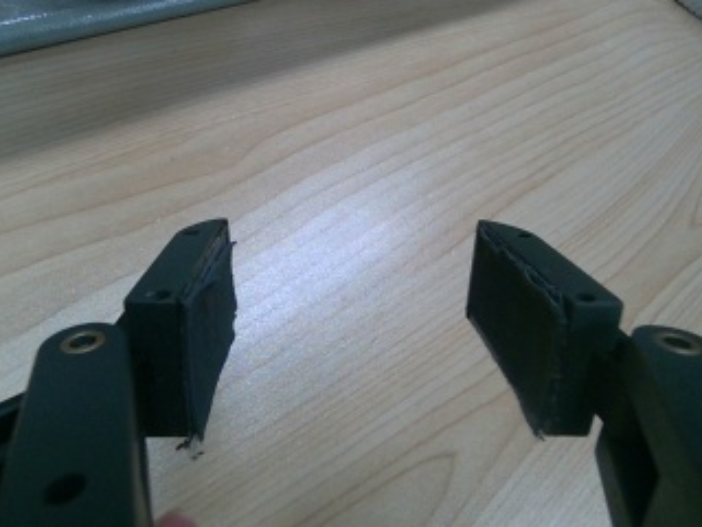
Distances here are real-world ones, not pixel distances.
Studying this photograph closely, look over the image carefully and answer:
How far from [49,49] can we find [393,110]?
13.8cm

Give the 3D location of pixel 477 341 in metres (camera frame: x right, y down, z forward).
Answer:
(0.044, 0.027, 0.170)

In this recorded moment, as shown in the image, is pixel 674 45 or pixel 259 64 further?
pixel 674 45

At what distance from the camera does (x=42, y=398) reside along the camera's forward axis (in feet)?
0.20

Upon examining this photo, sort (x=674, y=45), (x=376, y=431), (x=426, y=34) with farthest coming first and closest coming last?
(x=674, y=45) → (x=426, y=34) → (x=376, y=431)

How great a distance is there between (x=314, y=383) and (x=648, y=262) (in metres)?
0.16

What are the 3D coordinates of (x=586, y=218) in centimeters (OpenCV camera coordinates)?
(10.5, -2.0, 21.8)

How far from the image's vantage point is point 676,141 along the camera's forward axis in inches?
10.65

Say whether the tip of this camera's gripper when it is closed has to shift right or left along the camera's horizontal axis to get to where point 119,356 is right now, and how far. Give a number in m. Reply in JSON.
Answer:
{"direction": "left", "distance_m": 0.033}

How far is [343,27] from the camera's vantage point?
229 millimetres

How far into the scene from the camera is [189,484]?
12.2cm

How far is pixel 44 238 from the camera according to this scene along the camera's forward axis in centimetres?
13.9

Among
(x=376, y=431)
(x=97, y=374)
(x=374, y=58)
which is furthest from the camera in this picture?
(x=374, y=58)

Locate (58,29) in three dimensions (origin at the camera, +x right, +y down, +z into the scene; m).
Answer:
(-0.109, -0.087, 0.170)

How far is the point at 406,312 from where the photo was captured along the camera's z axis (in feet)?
0.55

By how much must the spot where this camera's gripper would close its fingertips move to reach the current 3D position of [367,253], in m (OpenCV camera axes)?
(0.008, 0.001, 0.065)

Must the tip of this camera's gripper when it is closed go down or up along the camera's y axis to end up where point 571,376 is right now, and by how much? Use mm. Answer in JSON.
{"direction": "down", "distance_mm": 24}

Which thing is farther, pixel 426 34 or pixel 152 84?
pixel 426 34

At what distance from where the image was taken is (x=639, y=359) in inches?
2.82

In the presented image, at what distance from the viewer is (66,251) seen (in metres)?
0.14

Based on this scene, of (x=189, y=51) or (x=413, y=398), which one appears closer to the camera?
(x=413, y=398)

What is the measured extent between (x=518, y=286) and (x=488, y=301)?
0.01 meters

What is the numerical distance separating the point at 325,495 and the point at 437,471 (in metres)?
0.04

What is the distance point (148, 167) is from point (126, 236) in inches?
1.10

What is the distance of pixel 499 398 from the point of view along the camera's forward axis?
162mm

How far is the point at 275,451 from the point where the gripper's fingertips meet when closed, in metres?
0.07

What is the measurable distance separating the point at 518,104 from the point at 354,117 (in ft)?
0.31
